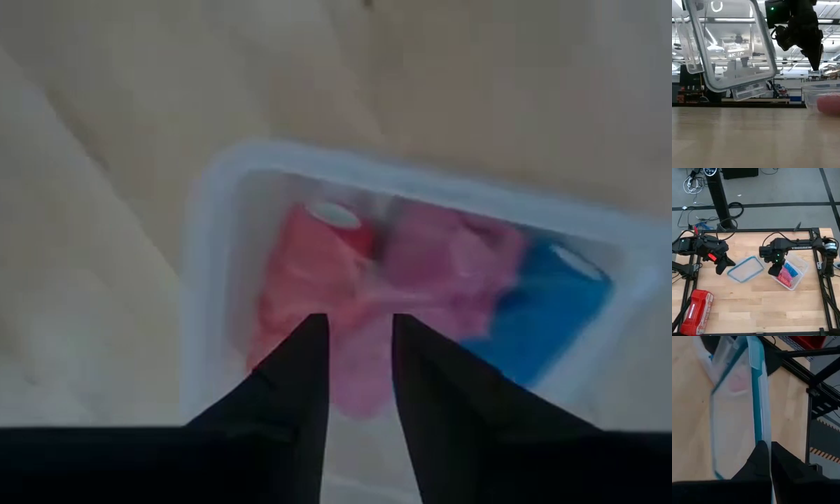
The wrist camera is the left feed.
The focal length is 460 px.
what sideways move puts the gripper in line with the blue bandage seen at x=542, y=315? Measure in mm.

Close to 88 millimeters right.

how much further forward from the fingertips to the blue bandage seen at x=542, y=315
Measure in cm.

Roughly 7.9 centimeters ahead of the tips.

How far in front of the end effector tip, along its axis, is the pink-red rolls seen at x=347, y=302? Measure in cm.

8.4 centimeters ahead.

